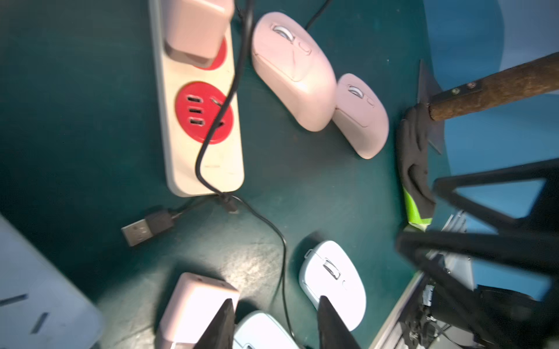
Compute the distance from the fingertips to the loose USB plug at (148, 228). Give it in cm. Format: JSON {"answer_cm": 9.2}
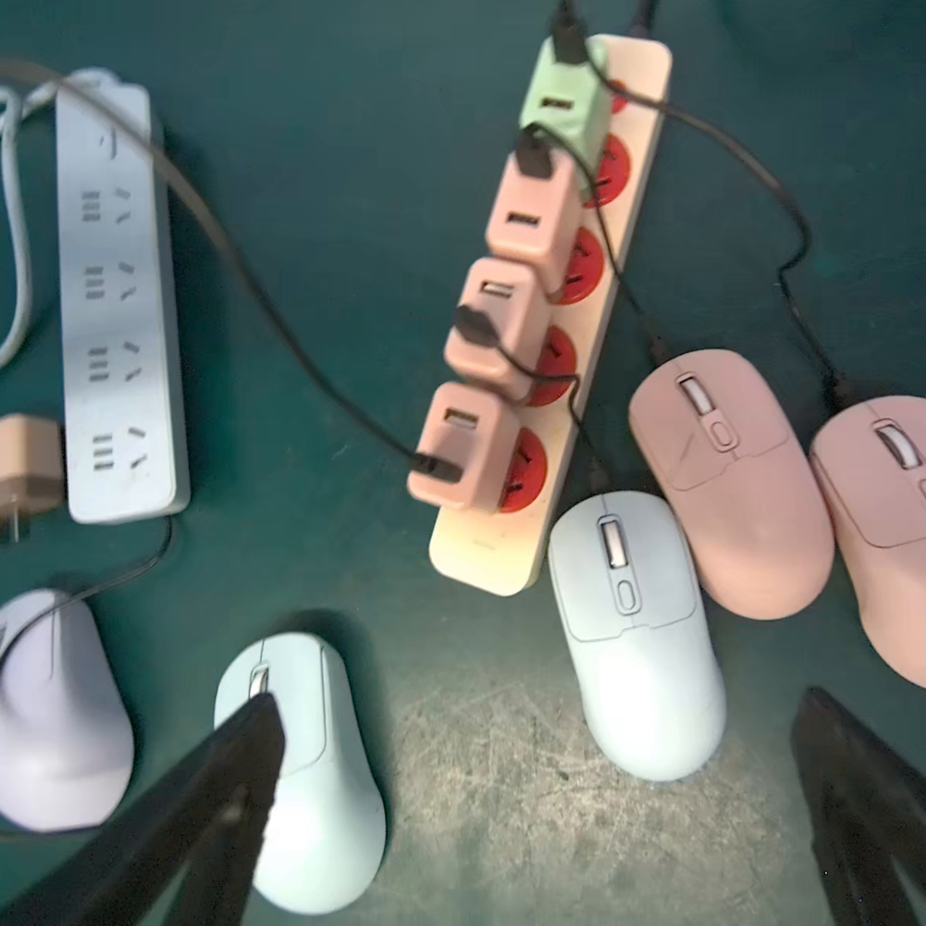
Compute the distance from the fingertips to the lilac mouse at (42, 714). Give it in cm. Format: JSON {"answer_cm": 28.0}
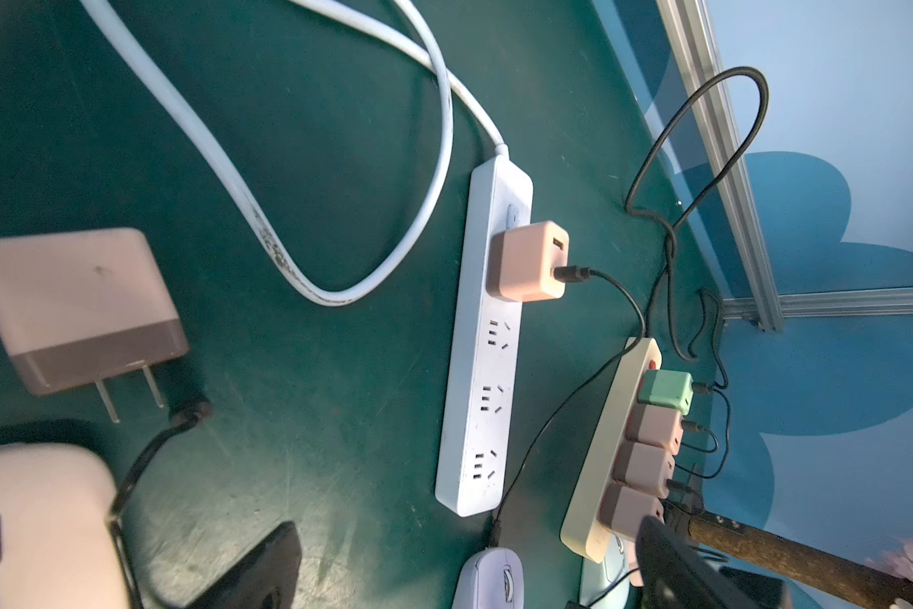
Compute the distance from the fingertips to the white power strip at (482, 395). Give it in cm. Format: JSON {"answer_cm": 13.4}
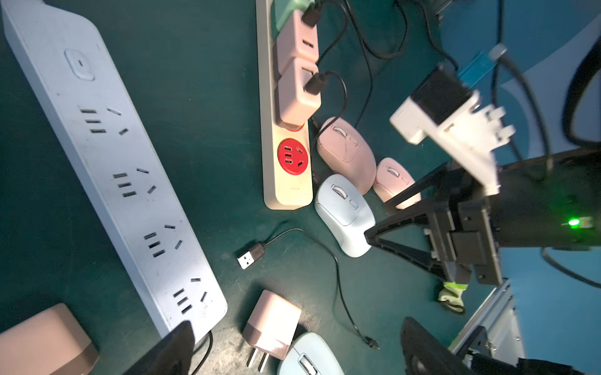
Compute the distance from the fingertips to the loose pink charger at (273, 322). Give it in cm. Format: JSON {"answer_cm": 10.6}
